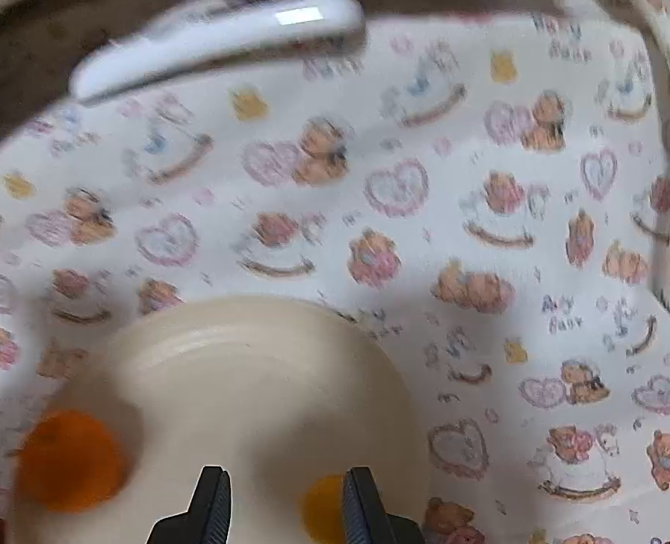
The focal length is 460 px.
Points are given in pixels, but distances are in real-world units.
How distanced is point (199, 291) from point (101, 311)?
6.7 centimetres

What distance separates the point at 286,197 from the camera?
24.6 cm

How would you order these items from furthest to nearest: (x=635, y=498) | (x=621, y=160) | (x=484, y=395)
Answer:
(x=621, y=160)
(x=484, y=395)
(x=635, y=498)

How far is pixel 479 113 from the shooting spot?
9.17 inches

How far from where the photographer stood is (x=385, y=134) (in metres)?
0.233

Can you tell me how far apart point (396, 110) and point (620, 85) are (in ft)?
0.465

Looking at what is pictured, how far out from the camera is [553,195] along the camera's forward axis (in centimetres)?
24.7

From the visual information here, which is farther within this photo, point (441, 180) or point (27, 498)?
point (441, 180)

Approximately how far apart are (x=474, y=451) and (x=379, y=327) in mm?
88

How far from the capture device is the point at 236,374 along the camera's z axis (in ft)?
0.738

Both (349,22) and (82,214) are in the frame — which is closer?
(349,22)

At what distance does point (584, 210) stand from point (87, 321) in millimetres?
320

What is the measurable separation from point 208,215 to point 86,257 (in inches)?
3.15

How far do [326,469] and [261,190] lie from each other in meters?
0.144

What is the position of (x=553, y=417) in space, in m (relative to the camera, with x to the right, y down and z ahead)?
(0.116, 0.070, 0.211)

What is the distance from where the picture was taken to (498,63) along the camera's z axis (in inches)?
8.43

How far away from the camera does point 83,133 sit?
0.657 feet

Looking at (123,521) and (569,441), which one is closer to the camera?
(123,521)

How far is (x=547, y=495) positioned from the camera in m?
0.172

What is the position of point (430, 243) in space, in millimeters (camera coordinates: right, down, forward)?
(56, -18, 266)

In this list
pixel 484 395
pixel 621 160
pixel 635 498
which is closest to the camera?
pixel 635 498

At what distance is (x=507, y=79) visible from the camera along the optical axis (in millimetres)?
220

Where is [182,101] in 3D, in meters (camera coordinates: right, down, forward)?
(-0.070, -0.084, 0.202)
